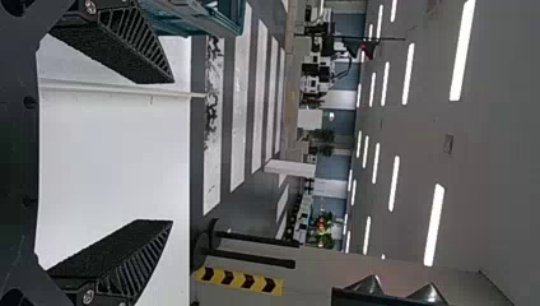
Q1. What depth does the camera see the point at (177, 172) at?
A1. Roughly 23.3in.

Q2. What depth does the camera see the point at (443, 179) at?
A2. Roughly 146.5in.

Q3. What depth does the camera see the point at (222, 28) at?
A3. Roughly 15.4in.

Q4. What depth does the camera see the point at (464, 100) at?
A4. Roughly 132.8in.

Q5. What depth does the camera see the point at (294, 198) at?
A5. Roughly 453.6in.

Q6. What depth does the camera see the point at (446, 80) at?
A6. Roughly 154.7in.

